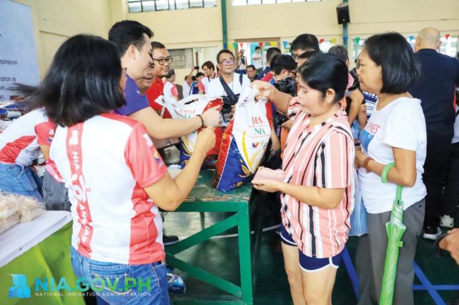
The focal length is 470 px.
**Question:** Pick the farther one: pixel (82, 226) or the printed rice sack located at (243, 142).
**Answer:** Of pixel (82, 226) and the printed rice sack located at (243, 142), the camera is farther from the printed rice sack located at (243, 142).

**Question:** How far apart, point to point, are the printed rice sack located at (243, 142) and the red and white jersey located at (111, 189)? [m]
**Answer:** Taking depth into account, the printed rice sack located at (243, 142) and the red and white jersey located at (111, 189) are 0.7m apart.

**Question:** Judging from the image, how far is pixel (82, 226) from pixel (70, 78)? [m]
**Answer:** Between pixel (82, 226) and pixel (70, 78), the distance is 0.5m.

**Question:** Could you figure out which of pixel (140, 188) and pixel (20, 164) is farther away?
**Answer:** Depth comparison of pixel (140, 188) and pixel (20, 164): the farther is pixel (20, 164).

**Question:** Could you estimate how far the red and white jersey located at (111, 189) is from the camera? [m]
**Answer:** The red and white jersey located at (111, 189) appears at a camera distance of 1.5m.

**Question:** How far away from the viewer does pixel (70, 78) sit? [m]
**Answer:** Relative to the camera, pixel (70, 78) sits at a depth of 1.5m.

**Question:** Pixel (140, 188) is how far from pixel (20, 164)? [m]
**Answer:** The direct distance between pixel (20, 164) and pixel (140, 188) works out to 1.4m.

